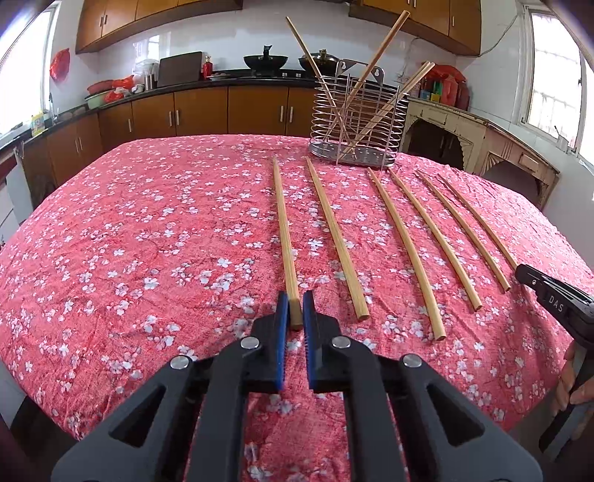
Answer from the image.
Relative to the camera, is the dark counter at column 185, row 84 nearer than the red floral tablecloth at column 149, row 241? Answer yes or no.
no
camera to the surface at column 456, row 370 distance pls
Estimated at 3.7 in.
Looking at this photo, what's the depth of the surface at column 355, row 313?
That's 5.0 in.
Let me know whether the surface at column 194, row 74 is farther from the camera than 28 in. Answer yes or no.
yes
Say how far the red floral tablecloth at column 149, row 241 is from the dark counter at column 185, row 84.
I get 60.3 in.
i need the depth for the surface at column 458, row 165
46.8 in or so.
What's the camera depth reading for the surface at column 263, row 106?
Looks like 46.9 in.
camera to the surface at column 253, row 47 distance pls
Looks like 51.2 in.
